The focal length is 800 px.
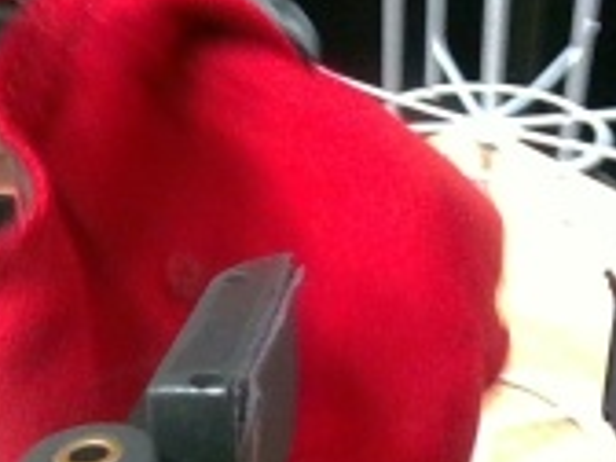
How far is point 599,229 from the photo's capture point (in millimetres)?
656

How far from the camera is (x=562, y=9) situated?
5.388 feet

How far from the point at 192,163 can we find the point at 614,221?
59.6cm

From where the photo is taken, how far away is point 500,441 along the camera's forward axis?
45.3 centimetres

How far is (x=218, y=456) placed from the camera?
0.231 ft

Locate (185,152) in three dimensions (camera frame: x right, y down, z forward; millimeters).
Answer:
(-20, -13, 137)

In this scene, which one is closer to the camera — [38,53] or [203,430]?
[203,430]

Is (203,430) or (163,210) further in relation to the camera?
(163,210)

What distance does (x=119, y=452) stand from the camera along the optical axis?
0.068 metres

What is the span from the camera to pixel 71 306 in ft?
0.405

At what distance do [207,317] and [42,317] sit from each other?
0.046 m

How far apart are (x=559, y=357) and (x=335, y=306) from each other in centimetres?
41.8

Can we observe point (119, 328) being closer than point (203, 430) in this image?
No

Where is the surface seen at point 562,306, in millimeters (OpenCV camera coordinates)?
(186, 55, 565)

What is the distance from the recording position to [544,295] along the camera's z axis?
0.578 meters

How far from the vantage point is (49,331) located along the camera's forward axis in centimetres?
12.1

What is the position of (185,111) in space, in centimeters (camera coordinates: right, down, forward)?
(-2.0, -2.0, 13.7)

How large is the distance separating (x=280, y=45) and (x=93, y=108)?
0.107 ft

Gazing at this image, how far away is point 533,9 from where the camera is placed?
1.614 metres
